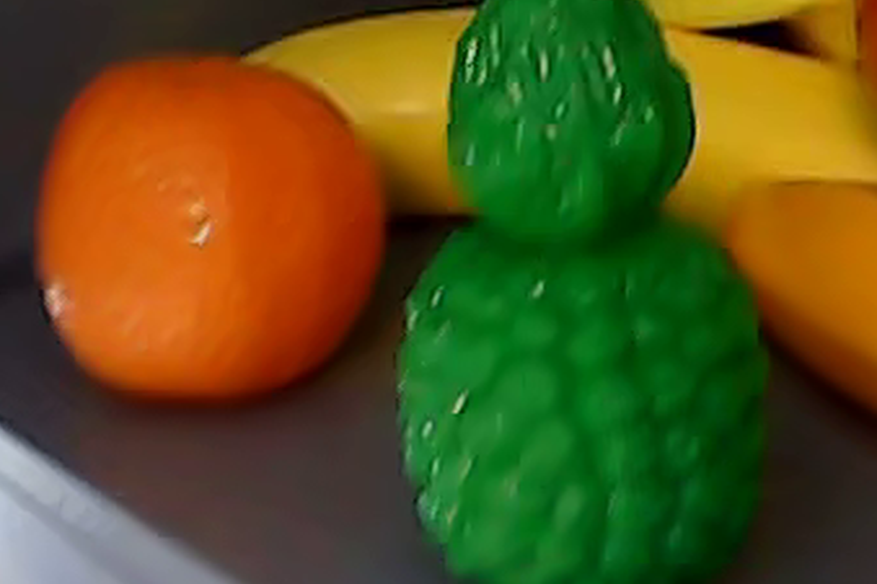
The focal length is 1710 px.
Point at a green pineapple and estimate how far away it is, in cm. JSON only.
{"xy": [578, 342], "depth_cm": 16.9}
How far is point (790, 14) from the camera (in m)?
0.280
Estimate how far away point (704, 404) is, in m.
0.175
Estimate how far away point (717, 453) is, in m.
0.177
